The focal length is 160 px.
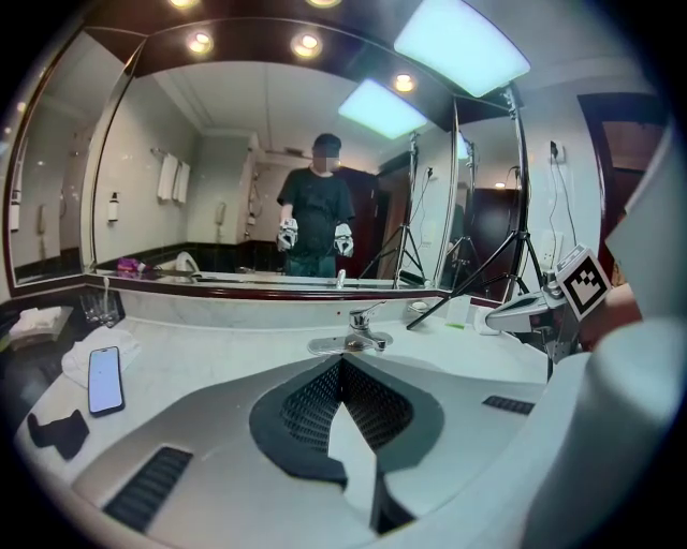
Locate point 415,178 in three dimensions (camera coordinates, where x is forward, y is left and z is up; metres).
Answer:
(1.094, -0.582, 0.732)

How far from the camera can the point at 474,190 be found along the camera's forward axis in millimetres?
744

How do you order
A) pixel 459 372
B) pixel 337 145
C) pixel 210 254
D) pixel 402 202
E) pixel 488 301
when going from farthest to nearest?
1. pixel 402 202
2. pixel 210 254
3. pixel 337 145
4. pixel 488 301
5. pixel 459 372

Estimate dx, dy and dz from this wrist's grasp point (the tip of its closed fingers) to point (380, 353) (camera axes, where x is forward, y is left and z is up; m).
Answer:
(0.314, -0.103, -0.178)

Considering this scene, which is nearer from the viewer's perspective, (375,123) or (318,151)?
(375,123)

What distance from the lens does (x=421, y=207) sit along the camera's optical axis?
1076 mm

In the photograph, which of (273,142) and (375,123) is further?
(273,142)

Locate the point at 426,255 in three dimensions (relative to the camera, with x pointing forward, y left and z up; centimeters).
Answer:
(105.5, -59.9, 11.5)

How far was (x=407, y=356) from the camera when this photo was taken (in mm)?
420

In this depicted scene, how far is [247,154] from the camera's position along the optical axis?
54.76 inches

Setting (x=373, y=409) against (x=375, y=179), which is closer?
(x=373, y=409)

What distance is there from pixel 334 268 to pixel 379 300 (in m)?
0.739

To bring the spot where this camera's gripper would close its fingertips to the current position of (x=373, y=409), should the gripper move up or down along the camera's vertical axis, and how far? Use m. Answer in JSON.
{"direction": "down", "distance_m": 0.024}

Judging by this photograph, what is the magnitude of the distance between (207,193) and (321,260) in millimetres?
1453

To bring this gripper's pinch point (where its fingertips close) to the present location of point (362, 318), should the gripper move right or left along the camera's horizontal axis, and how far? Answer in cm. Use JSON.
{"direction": "right", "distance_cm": 4.8}

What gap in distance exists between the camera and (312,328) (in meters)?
0.500

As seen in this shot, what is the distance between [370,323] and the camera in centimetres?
57.7

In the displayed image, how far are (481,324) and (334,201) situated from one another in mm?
1132

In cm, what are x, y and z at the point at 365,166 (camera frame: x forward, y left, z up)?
(199.0, -33.4, 145.7)

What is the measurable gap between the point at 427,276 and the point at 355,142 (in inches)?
67.91

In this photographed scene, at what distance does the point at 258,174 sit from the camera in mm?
1882

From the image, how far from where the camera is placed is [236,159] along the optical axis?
4.435 ft

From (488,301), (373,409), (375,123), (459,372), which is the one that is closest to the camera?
(373,409)

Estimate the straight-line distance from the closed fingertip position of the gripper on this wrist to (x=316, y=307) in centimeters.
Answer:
39.0

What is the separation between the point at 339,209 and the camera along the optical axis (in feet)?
3.714

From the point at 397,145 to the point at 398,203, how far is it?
73.3 centimetres

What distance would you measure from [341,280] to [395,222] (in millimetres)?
1772
